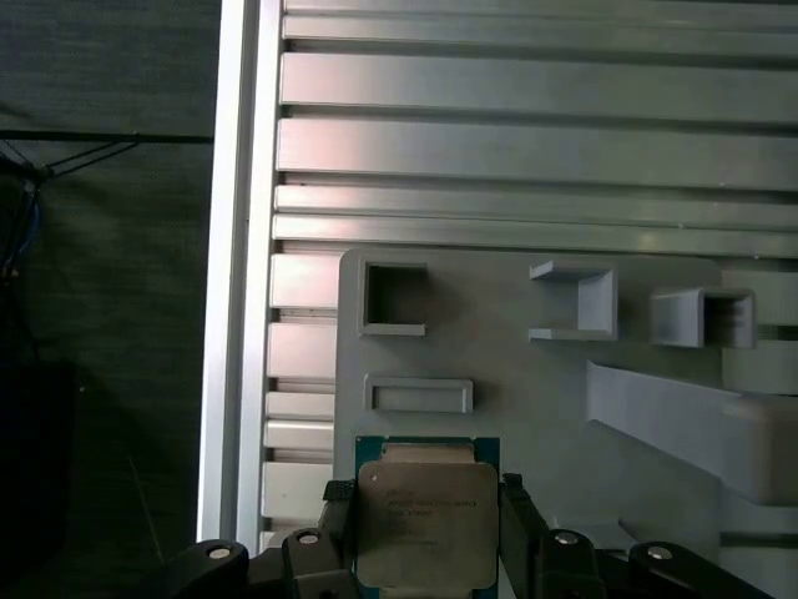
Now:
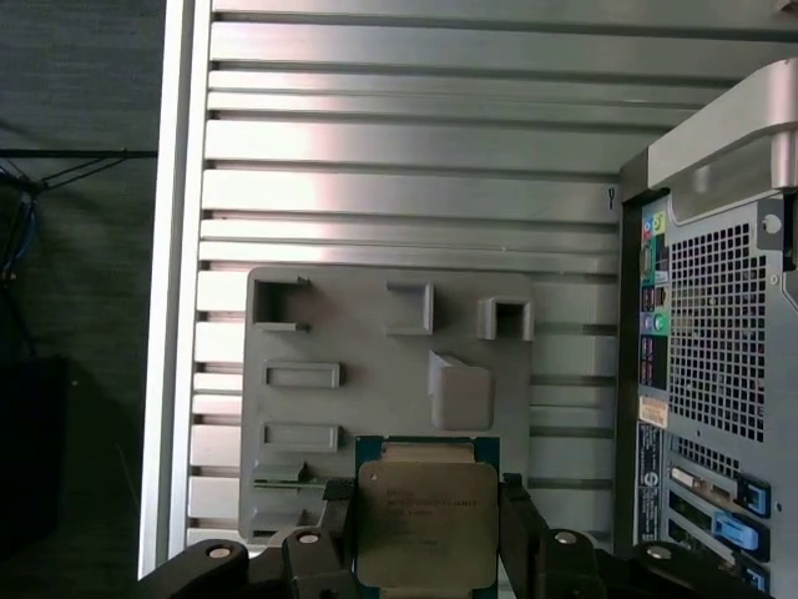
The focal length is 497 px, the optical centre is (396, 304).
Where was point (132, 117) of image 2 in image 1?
[144, 100]
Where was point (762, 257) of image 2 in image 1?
out of view
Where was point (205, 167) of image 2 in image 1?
[279, 116]
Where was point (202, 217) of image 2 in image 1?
[276, 183]
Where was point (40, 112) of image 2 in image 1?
[44, 95]
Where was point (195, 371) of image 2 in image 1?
[267, 389]
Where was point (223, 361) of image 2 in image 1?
[304, 375]
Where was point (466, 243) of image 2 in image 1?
[631, 219]
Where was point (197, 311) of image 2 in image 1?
[270, 308]
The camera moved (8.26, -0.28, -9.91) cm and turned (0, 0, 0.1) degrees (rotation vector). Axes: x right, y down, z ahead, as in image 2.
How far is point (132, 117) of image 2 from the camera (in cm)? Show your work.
Same point in image 1: (144, 100)
Lens distortion: small
Corrected for the turn = (144, 100) rotated by (0, 0, -0.1) degrees = (144, 100)
Shift in y = 100 − 117 = -17 px
Pixels from centre = 100 − 304 = -204 px
Depth = (focal length × move down − pixels from centre × move ahead) ÷ shift = (497 × (-0.28) − (-204) × (-9.91)) ÷ (-17) = (-139.16 − 2021.64) ÷ (-17) = -2160.8 ÷ (-17) = 127.1 cm
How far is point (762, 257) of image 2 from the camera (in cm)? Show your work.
Same point in image 1: out of view, so can't triangulate
Depth ≈ 24.3 cm
